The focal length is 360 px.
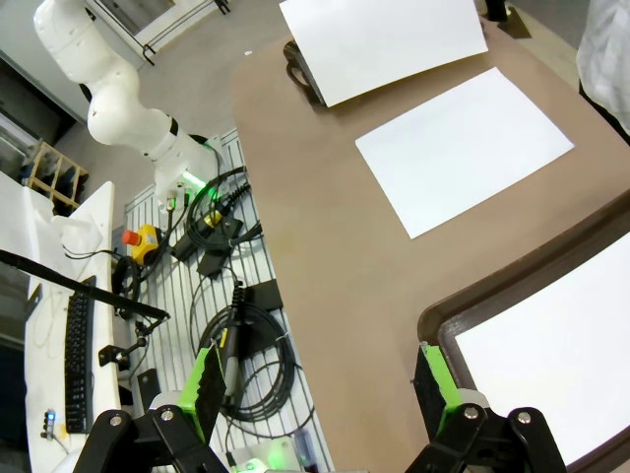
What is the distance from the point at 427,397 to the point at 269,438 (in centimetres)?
58.0

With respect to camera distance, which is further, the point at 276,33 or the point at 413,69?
the point at 276,33

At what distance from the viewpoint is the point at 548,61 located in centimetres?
140.6

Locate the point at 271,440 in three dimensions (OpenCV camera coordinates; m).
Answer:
(-0.084, 0.355, 0.579)

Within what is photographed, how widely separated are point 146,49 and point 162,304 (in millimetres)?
4104

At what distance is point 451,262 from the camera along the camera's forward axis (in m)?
0.445

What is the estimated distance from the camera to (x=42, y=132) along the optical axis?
3.530 metres

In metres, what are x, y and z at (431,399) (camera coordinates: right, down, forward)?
(0.038, 0.051, 0.107)

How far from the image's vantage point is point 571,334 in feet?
1.103

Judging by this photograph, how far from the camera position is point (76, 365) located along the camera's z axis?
77.3cm

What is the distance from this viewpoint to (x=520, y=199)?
1.422ft

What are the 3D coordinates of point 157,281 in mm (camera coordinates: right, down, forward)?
(-421, 94, 870)

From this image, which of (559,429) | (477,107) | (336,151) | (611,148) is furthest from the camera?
(336,151)

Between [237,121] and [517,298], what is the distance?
65.8cm

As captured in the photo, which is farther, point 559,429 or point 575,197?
point 575,197

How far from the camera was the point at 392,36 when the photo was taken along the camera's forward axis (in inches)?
19.78

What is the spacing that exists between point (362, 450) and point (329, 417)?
0.208ft

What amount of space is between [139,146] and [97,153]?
3185 mm

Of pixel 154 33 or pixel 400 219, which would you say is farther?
pixel 154 33

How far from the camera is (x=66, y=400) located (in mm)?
736

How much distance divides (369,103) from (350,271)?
0.321 meters

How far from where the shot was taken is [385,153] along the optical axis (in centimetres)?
55.5

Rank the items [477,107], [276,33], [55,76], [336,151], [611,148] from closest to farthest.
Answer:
[611,148] → [477,107] → [336,151] → [276,33] → [55,76]
